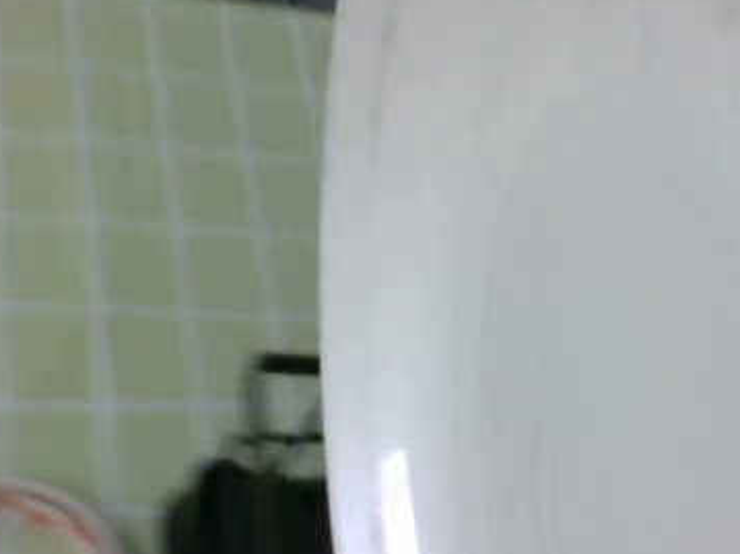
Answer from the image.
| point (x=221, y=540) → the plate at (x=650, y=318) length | 33.0 cm |
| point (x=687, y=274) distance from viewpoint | 16.7 cm |
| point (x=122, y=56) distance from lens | 62.6 cm |
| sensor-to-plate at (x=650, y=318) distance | 17.7 cm |
